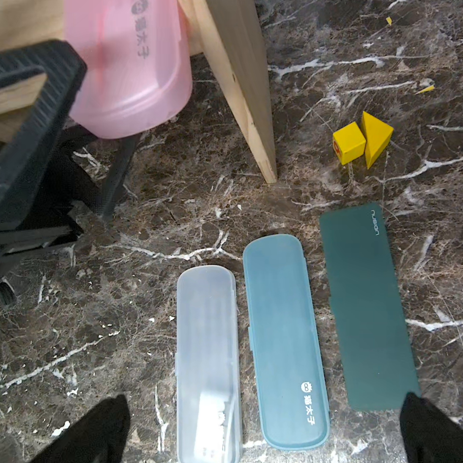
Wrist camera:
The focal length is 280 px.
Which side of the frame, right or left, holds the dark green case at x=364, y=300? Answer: Right
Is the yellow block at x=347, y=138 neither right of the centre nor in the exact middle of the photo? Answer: No
